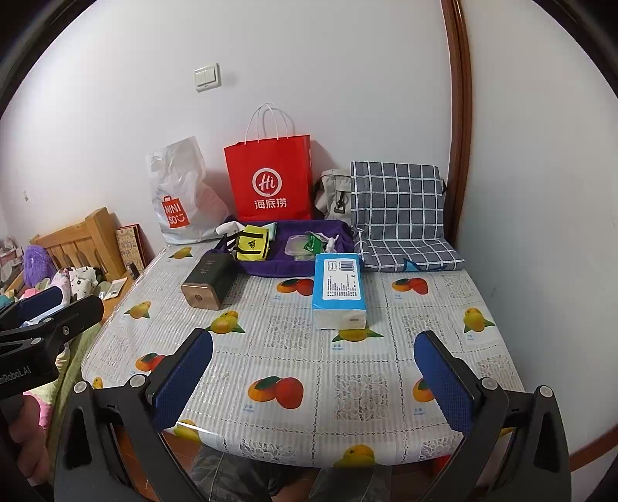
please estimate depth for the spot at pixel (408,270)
~523 mm
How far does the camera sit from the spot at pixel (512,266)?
~457 mm
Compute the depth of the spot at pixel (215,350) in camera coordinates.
~379 mm
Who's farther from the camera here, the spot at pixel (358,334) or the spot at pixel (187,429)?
The spot at pixel (358,334)
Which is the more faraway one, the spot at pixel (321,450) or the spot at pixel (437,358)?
The spot at pixel (321,450)
